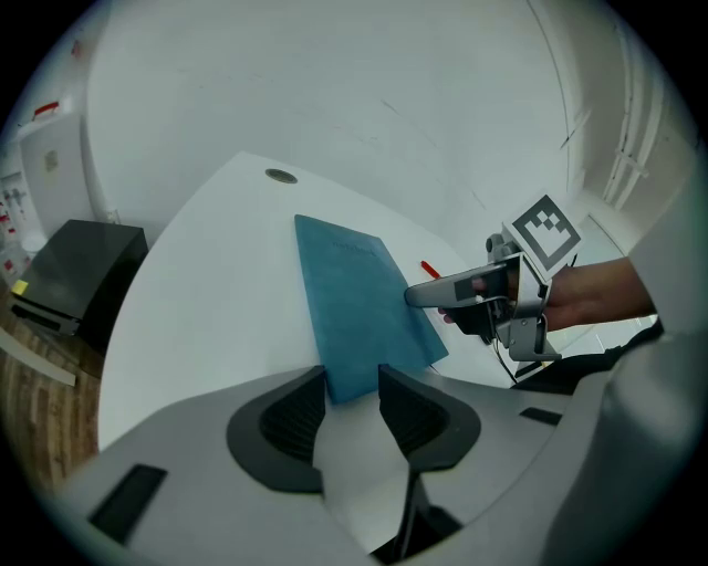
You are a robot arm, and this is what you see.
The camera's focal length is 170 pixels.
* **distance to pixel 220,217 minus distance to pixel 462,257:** -119.7 cm
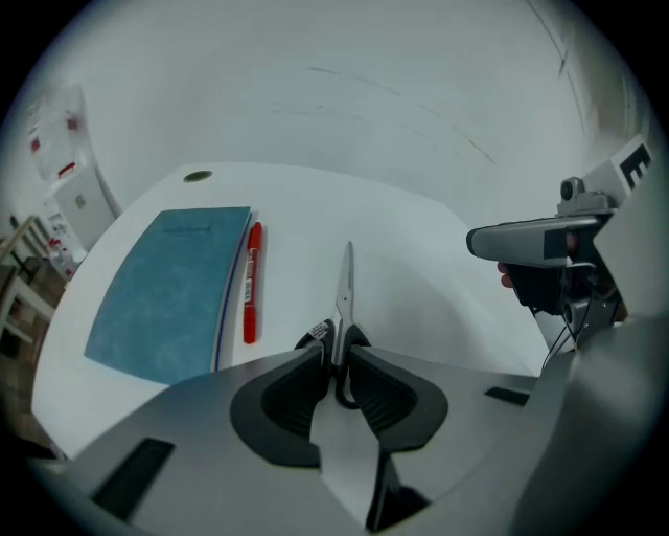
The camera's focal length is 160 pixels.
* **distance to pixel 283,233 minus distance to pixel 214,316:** 10.2 cm
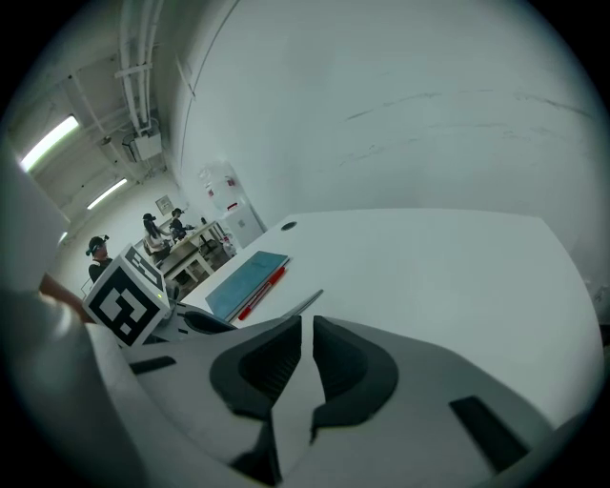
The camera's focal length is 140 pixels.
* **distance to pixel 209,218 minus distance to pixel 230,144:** 205.2 cm
